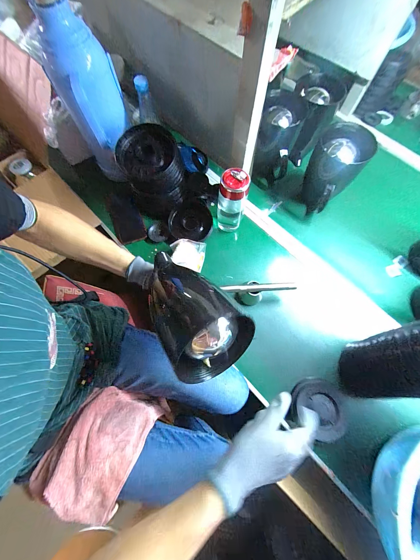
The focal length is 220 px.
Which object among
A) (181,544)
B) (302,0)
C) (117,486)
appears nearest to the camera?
(181,544)

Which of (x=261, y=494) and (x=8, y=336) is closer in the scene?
(x=8, y=336)

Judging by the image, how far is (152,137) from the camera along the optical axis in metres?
0.504

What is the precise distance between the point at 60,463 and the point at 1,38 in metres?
0.972

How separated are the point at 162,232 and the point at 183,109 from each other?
1.397ft

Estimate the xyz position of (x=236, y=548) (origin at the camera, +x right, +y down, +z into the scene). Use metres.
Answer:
(0.064, 0.639, 0.532)

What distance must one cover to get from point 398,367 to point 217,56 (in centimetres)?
69.9

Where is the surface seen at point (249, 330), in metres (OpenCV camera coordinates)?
(0.060, 0.078, 0.342)

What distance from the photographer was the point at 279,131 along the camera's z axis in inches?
23.86

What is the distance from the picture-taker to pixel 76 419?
1.374 ft

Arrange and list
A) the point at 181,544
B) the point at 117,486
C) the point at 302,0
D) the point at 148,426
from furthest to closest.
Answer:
the point at 302,0
the point at 148,426
the point at 117,486
the point at 181,544

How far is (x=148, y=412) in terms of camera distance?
1.544ft

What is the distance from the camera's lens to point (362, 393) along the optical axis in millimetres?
488

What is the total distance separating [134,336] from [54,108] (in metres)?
0.590

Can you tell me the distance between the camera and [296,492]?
0.483 meters

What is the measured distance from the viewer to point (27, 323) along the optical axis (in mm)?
302

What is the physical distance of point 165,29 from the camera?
1.514 ft

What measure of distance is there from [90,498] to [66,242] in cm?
42.1

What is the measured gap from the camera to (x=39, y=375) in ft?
1.065

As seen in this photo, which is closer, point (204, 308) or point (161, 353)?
point (204, 308)

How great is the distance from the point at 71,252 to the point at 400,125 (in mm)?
1173

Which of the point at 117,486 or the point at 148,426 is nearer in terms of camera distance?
the point at 117,486

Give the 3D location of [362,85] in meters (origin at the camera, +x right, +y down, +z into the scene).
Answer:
(0.536, -0.683, 0.782)
